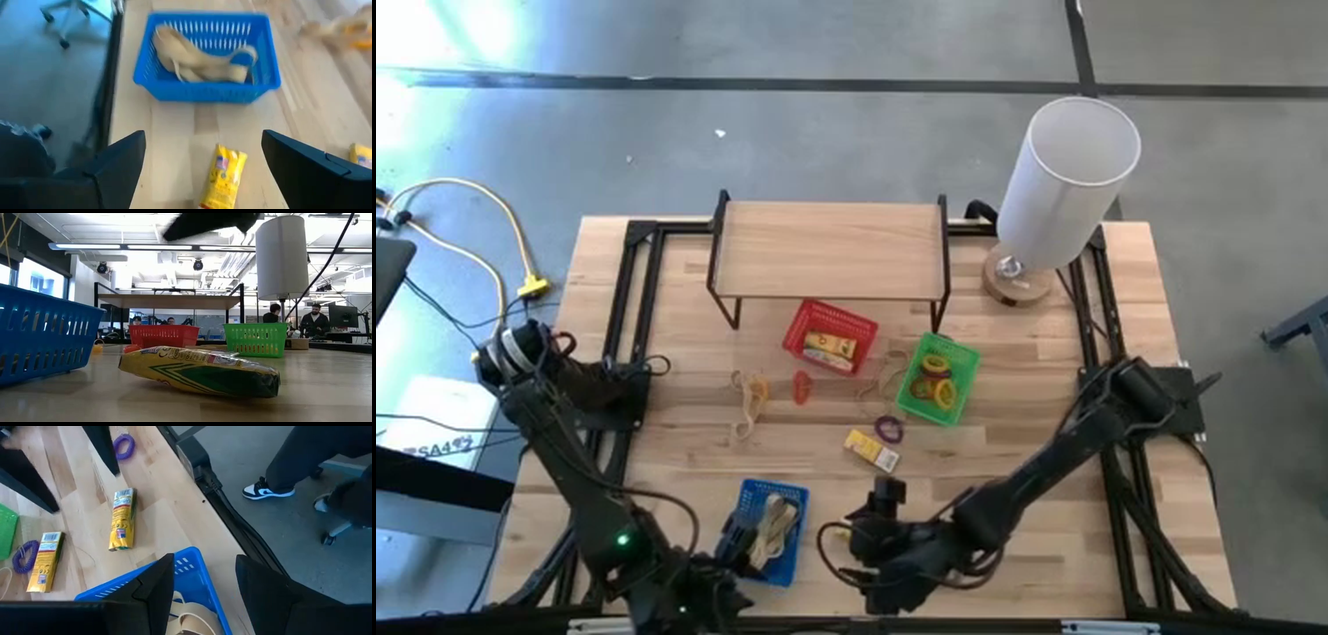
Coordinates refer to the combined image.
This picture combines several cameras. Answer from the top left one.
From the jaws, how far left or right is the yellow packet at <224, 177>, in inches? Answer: 0.9 in to the right, roughly.
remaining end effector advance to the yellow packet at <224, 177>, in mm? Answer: Still 49 mm.
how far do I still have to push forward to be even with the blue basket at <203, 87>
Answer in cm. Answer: That'd be 9.2 cm.
